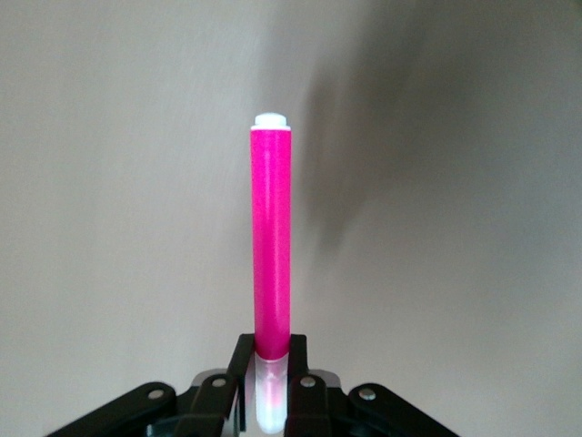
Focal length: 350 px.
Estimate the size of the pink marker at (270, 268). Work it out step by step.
True size ≈ 9.7 cm
Endpoints: (270, 113), (270, 360)
Size in pixels = 360 - 113 = 247 px
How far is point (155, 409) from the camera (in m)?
0.104
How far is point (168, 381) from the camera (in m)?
0.296
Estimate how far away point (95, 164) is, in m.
0.221
